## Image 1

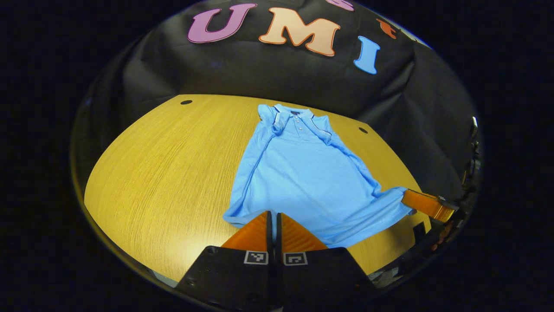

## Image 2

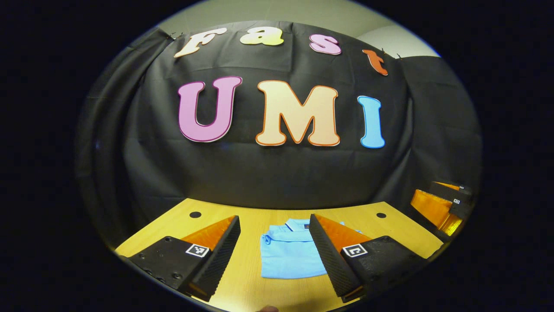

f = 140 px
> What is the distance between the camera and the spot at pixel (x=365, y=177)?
21.8 in
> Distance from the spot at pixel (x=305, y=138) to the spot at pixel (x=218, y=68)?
20.6 in
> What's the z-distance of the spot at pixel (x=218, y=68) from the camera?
17.6 in
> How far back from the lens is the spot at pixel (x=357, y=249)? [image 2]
2.4 in
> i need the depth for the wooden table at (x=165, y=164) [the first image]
8.4 in
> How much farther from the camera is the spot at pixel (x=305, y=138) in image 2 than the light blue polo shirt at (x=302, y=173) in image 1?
9.9 in
